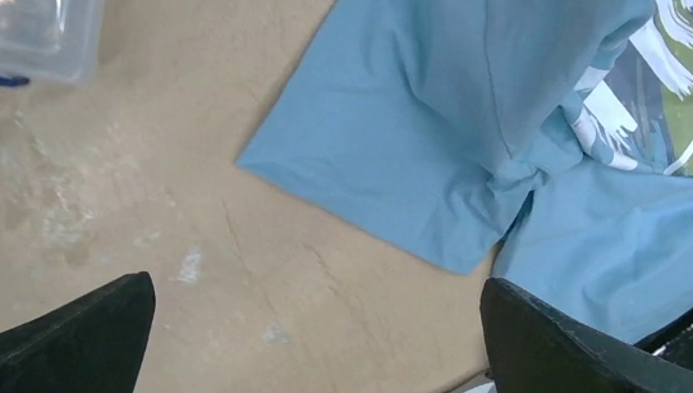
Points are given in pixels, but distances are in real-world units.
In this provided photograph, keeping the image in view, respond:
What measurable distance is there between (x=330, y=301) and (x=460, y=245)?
91mm

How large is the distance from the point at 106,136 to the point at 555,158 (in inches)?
9.85

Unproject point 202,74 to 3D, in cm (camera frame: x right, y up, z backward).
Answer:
(-7.8, 6.6, -29.7)

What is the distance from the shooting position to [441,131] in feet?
1.097

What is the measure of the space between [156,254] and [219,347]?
7.2 centimetres

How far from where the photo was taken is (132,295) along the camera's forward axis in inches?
5.18

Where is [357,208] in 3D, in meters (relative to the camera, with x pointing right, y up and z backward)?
(0.006, -0.007, -0.333)

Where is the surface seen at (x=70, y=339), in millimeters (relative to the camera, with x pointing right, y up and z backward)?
(-51, -27, -102)

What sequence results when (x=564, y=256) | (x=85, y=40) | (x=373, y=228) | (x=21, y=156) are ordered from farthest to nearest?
1. (x=564, y=256)
2. (x=373, y=228)
3. (x=21, y=156)
4. (x=85, y=40)

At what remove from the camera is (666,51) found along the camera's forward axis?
0.337 m

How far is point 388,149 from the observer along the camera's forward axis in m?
0.330

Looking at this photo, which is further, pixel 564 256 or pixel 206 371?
pixel 564 256

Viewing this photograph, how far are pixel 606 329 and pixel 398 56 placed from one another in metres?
0.258

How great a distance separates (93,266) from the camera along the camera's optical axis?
310mm

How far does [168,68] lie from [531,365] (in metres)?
0.247

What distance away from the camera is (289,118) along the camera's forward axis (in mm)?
308

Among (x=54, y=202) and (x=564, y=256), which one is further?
(x=564, y=256)

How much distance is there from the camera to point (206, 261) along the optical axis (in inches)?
12.81

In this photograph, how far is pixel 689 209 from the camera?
0.386 m

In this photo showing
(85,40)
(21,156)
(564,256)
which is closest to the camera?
(85,40)

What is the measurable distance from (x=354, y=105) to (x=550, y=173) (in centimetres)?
12.3

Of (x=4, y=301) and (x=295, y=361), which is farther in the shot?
(x=295, y=361)

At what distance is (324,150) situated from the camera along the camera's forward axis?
1.050 ft
